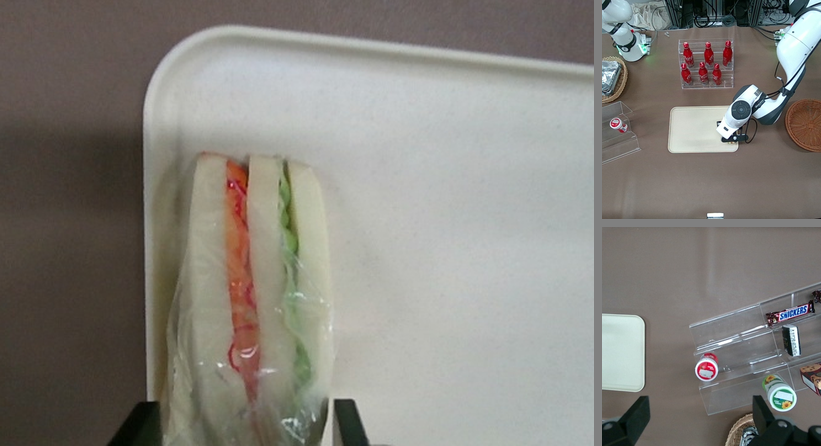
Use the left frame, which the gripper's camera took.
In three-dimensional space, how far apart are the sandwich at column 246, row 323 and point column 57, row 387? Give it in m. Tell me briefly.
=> The sandwich at column 246, row 323 and point column 57, row 387 are 0.121 meters apart.
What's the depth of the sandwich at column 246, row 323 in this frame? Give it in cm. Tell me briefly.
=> The camera sees the sandwich at column 246, row 323 at a depth of 15.3 centimeters.
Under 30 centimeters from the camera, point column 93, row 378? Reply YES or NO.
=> YES.
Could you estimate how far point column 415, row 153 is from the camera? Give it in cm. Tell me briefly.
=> In this image, the depth of point column 415, row 153 is roughly 20.1 centimeters.
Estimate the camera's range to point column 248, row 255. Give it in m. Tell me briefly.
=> Point column 248, row 255 sits 0.163 meters from the camera.
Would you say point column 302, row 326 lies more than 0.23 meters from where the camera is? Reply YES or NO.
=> NO.
